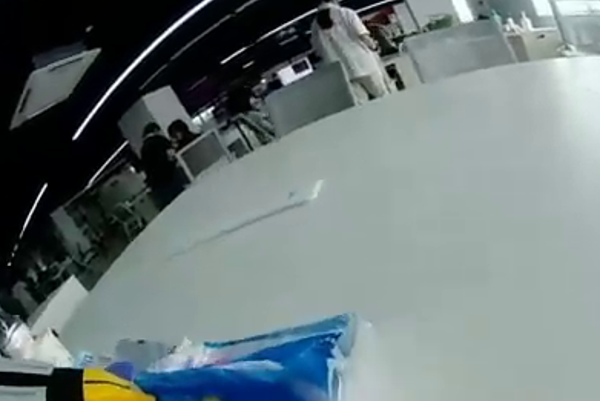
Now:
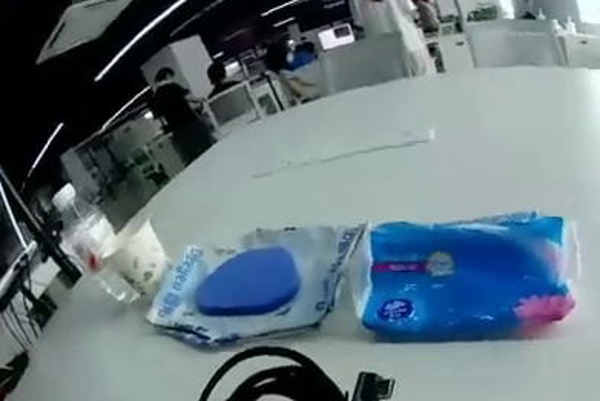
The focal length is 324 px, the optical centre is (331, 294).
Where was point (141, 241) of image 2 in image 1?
[43, 351]
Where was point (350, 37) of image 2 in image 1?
[309, 70]
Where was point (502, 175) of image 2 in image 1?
[359, 242]
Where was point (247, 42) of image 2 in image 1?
[209, 90]
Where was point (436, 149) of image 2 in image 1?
[310, 211]
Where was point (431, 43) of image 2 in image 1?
[390, 65]
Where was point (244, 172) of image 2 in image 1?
[162, 251]
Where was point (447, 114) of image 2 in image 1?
[348, 154]
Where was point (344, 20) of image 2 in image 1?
[304, 54]
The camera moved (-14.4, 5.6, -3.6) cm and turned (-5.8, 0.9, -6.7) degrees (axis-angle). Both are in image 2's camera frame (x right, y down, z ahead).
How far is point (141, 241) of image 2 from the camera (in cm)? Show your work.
In image 1: (43, 351)
Lens distortion: too large to triangulate
Depth by eye ≈ 29.3 cm
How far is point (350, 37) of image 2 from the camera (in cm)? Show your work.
In image 1: (309, 70)
Lens distortion: too large to triangulate
Depth by eye ≈ 245.3 cm
